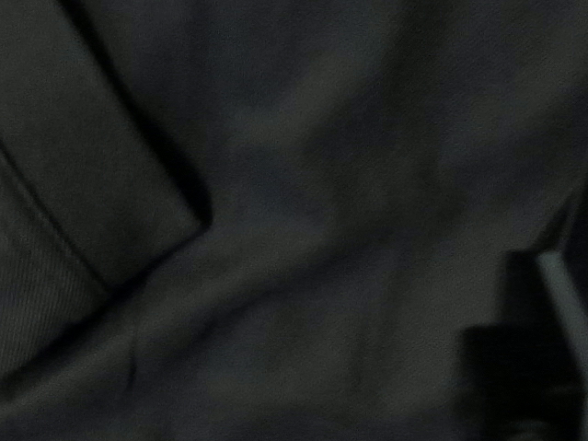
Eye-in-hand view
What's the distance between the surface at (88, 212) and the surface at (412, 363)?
It comes to 90 mm.
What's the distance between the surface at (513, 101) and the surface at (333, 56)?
It comes to 44 mm.
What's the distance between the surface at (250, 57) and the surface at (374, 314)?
It comes to 72 mm.
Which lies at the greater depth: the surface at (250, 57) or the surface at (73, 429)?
The surface at (73, 429) is deeper.
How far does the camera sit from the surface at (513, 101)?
226 mm from the camera.
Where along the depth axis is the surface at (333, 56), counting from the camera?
218 mm from the camera.
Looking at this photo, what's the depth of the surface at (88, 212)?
226 mm.
